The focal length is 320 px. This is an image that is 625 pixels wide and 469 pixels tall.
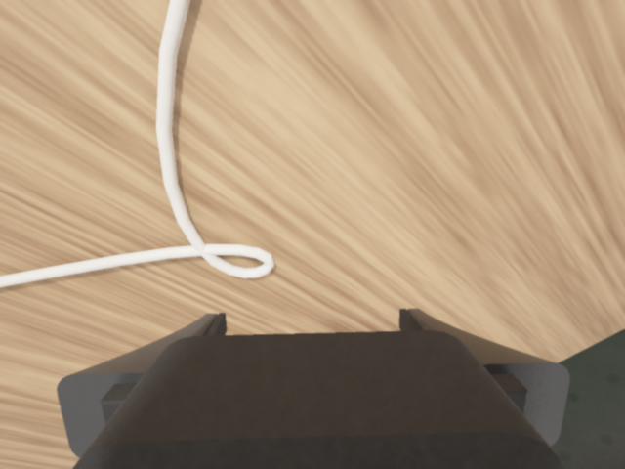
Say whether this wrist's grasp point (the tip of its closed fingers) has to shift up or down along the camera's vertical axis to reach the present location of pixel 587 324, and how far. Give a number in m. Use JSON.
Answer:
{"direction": "down", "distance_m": 0.041}

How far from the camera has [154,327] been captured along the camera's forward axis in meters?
0.197

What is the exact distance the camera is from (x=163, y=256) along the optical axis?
0.160 meters

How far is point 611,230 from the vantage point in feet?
0.641

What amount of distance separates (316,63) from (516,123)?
0.096 metres

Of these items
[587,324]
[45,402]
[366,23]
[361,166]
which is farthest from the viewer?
[587,324]

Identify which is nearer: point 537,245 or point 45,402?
point 537,245

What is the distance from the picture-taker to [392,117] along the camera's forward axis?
5.48 inches

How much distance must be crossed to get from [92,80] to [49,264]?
0.321 feet

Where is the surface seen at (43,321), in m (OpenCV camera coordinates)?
(-0.153, 0.050, 0.184)

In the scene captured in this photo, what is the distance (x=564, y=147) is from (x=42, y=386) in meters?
0.343

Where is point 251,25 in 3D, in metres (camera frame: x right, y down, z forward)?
(-0.022, -0.074, 0.114)

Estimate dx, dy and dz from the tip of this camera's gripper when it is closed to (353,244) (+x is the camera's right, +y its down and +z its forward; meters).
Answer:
(0.022, -0.025, 0.062)

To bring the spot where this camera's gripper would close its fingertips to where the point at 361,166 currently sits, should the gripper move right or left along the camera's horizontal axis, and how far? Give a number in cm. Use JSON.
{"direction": "right", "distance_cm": 2.3}

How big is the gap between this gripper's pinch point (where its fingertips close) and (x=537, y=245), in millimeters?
160

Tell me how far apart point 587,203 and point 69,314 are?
0.977ft

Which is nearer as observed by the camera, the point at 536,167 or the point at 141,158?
the point at 141,158

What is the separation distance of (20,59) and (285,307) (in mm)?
162

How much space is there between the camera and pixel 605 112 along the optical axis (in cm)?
15.0

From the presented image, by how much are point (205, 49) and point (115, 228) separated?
0.303ft

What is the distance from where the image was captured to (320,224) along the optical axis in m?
0.167

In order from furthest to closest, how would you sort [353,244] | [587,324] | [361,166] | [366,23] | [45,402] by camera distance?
[587,324] → [45,402] → [353,244] → [361,166] → [366,23]

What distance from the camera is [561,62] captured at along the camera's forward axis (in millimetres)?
134

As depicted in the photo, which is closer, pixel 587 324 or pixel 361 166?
pixel 361 166

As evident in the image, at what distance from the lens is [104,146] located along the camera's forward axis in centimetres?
13.2

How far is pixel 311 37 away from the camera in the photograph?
11.8cm

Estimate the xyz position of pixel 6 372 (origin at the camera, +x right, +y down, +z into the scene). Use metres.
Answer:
(-0.194, 0.088, 0.205)
